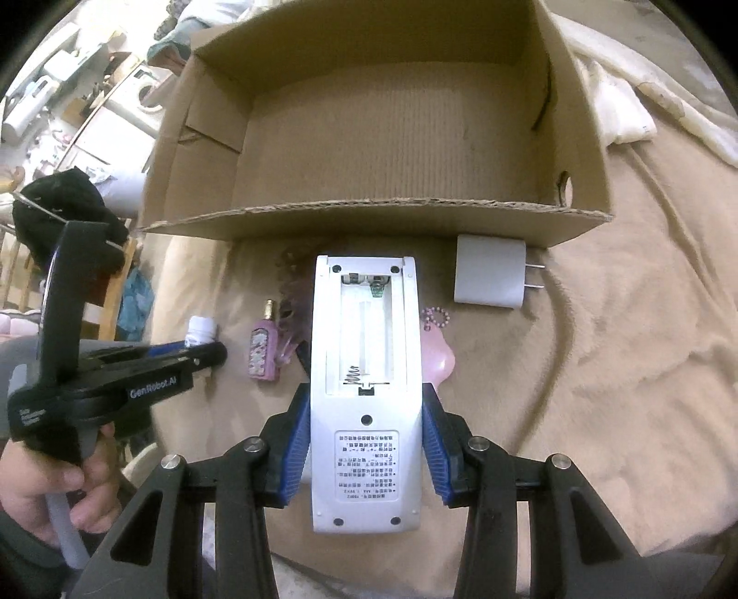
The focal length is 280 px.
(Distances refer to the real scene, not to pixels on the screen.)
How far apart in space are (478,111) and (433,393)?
21.0cm

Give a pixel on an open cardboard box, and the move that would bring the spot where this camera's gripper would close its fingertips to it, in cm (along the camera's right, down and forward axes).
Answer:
[369,219], offset (0.0, -8.8, 1.0)

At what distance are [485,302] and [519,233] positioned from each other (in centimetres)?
4.4

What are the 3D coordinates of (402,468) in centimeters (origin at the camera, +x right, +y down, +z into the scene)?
(1.4, 5.9, 10.1)

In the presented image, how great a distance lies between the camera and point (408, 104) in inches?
7.20

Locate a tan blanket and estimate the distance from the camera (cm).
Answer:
(577,368), 13.4 cm

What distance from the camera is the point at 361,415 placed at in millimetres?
107

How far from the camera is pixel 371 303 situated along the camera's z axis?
12.7 centimetres

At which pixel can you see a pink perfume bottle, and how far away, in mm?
(264, 352), 197 mm

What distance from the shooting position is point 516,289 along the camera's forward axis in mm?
143

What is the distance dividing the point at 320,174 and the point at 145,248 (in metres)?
1.627

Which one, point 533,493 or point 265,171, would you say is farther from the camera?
point 265,171

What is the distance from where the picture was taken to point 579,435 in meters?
0.124

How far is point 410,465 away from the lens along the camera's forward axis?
0.332ft

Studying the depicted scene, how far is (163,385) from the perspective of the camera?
0.386ft

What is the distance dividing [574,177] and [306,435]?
0.613 ft

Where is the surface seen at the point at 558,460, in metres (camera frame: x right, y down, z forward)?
(0.058, 0.043, 0.063)

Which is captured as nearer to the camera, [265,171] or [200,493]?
[200,493]

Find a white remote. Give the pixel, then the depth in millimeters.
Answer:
(367, 391), 111 millimeters

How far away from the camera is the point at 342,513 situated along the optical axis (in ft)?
0.307

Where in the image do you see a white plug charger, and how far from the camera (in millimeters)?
(491, 275), 148 millimeters

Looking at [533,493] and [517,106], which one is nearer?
[533,493]
